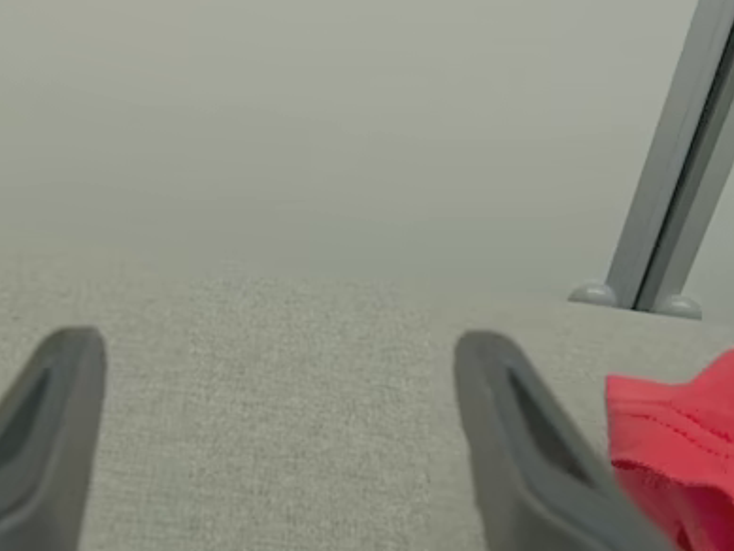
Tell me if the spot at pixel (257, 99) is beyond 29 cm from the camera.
yep
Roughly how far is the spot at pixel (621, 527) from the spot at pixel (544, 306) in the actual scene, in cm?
37.4 cm
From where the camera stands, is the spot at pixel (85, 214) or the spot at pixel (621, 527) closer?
the spot at pixel (621, 527)
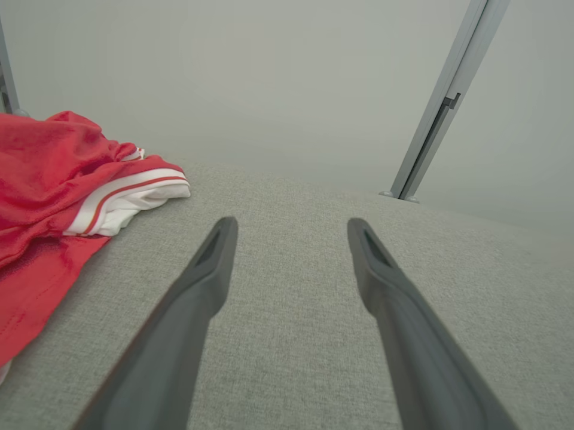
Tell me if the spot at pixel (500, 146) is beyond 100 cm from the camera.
nope
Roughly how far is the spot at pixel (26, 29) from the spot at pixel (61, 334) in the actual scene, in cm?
79.2 cm
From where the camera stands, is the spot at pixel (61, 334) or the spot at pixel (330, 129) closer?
the spot at pixel (61, 334)
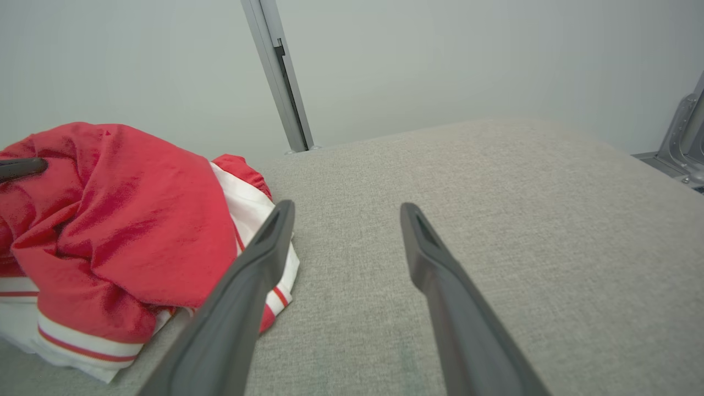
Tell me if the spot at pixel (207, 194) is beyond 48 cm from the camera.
nope
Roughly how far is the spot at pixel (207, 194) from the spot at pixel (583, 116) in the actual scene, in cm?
85.6 cm
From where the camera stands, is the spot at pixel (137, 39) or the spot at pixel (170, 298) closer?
the spot at pixel (170, 298)
